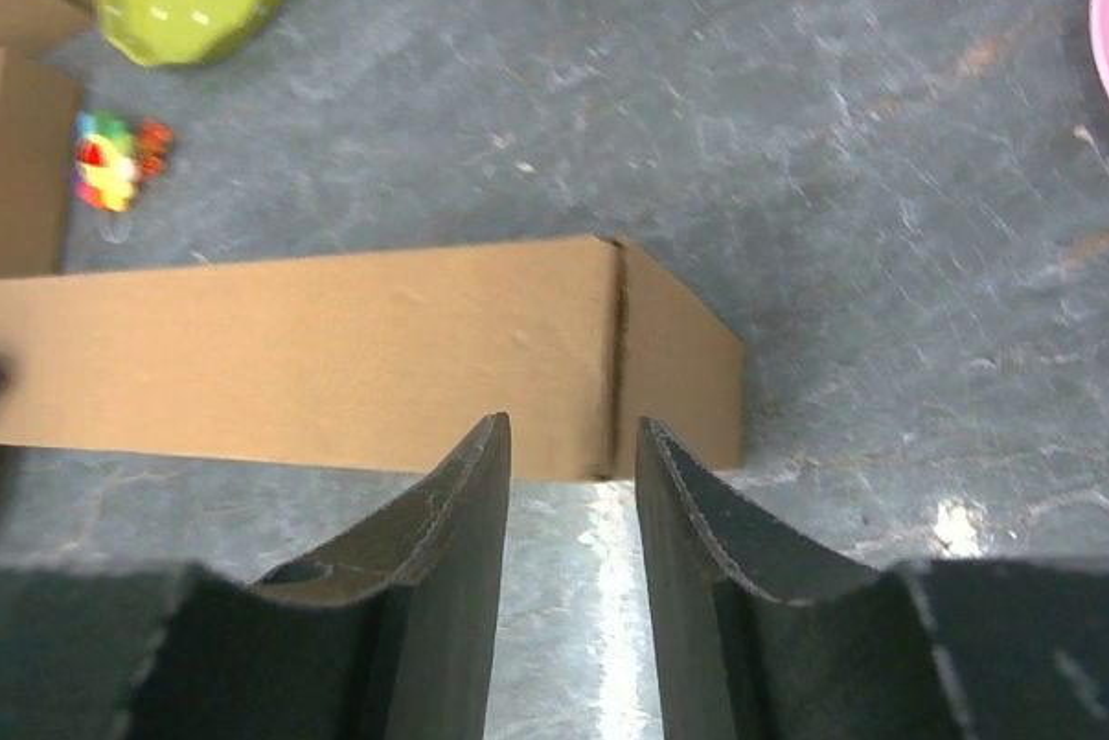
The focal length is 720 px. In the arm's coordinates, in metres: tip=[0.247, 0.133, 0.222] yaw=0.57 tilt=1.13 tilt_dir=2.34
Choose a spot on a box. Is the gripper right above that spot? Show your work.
Box: pixel (333, 361)
Spot straight below the gripper: (613, 439)
Offset right in the picture ≈ -0.082 m
Offset up in the picture ≈ 0.024 m
Picture right, in the arm's axes = (cos(yaw), sin(yaw)) = (cos(0.57), sin(0.57)) = (0.842, 0.540)
Picture up, in the arm's axes = (-sin(yaw), cos(yaw)) = (-0.540, 0.842)
Move = offset right × picture right + offset up × picture up = -0.082 × (0.842, 0.540) + 0.024 × (-0.540, 0.842) = (-0.082, -0.024) m
Goal = tip + move = (0.247, 0.133) + (-0.082, -0.024) = (0.165, 0.109) m
Distance to move = √((-0.082)² + (-0.024)²) = 0.085 m
Lined up (within 0.02 m)? 0.085 ≥ 0.02, so no
